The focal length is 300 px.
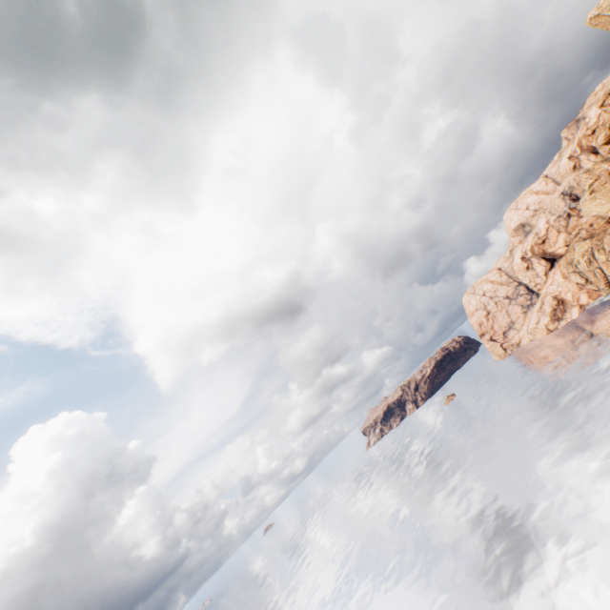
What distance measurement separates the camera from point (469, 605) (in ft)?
132

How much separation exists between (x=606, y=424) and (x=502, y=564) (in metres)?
26.4

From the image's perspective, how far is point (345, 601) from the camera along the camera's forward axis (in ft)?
219

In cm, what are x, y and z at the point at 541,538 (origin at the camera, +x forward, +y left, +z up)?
(3975, -3087, -3037)

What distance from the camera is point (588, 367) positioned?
6438cm

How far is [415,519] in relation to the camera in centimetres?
7162

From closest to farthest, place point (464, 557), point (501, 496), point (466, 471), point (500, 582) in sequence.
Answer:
point (500, 582)
point (464, 557)
point (501, 496)
point (466, 471)

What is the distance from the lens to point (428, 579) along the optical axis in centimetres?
5106

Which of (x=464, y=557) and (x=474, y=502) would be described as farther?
(x=474, y=502)

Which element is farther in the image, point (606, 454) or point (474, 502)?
point (474, 502)

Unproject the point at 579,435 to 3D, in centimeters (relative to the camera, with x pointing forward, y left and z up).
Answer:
(4994, -4487, -2130)

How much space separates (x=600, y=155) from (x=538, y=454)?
250 ft

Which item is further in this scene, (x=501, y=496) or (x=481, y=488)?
(x=481, y=488)

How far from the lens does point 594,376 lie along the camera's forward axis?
59875 mm

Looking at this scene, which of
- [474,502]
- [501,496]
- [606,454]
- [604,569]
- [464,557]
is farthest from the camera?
[474,502]

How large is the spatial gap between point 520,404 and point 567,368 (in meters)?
13.4

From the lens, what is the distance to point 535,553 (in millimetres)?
38750

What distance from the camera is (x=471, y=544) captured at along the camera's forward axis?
4944cm

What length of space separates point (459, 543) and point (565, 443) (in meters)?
24.5

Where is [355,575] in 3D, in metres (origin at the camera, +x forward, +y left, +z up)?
(73.44, -12.05, -65.06)

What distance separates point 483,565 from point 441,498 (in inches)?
1077

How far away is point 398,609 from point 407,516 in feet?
90.3

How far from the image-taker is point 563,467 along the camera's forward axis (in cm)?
4678
